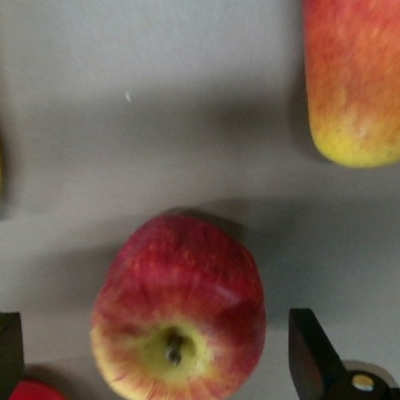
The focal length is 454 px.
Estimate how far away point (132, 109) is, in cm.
20.1
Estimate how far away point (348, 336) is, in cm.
22.8
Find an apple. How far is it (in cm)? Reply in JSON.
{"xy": [177, 328], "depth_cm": 16.4}
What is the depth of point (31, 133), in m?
0.208
